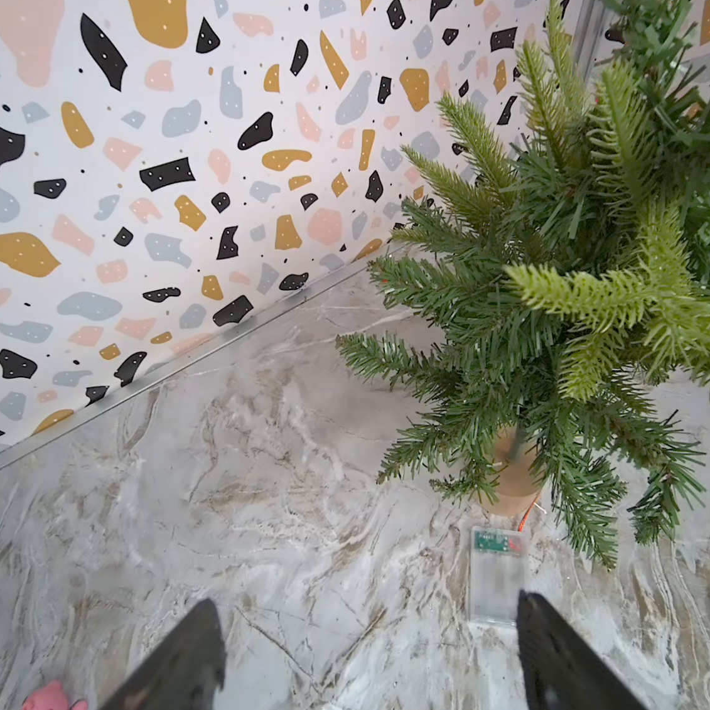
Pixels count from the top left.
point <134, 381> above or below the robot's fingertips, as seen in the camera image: above
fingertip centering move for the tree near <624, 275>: 0.089 meters to the right, 0.051 meters up
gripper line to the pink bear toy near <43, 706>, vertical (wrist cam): 0.276 meters down
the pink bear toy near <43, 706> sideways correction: 0.259 meters to the left
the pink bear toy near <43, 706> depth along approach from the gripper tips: 0.125 meters
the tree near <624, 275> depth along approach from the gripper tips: 0.087 meters
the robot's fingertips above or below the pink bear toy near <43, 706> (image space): above
